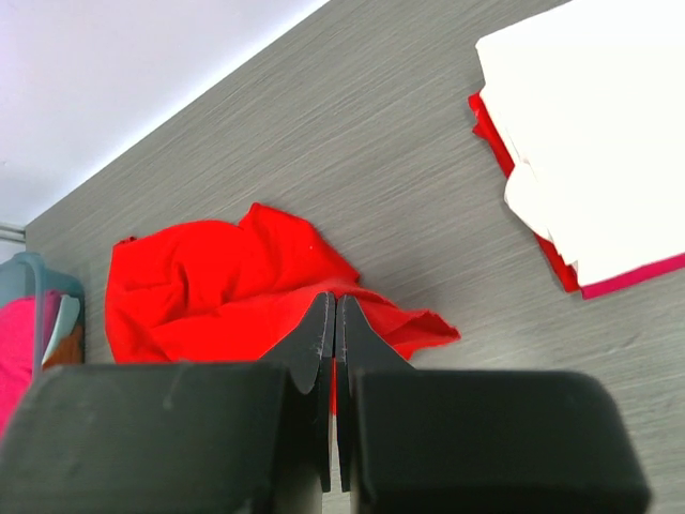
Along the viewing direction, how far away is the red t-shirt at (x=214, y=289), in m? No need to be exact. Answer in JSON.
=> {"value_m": 0.56}
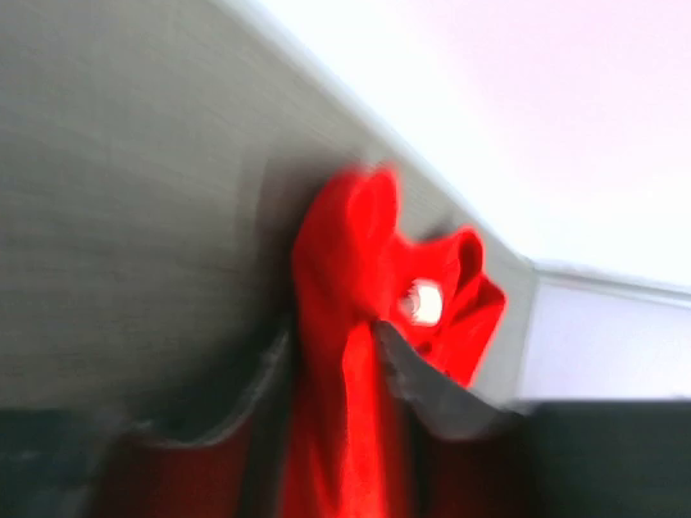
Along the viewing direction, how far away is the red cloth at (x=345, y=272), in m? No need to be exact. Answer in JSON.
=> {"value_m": 0.14}
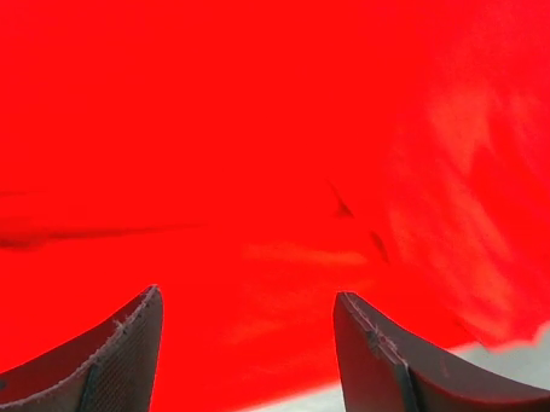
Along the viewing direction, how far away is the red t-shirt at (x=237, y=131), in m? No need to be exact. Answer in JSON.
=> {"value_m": 0.23}
